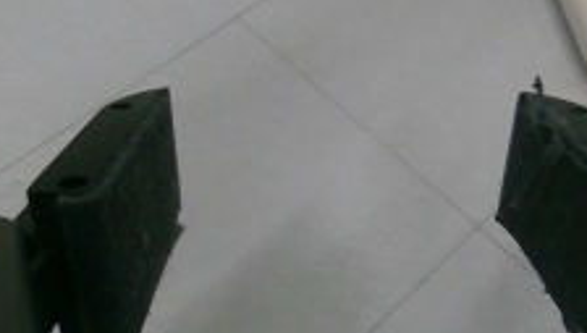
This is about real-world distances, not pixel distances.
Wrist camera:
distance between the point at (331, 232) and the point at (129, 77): 73 millimeters
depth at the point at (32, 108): 158 millimeters
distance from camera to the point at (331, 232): 138 millimeters
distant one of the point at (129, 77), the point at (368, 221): The point at (129, 77)
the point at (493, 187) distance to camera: 142 millimeters
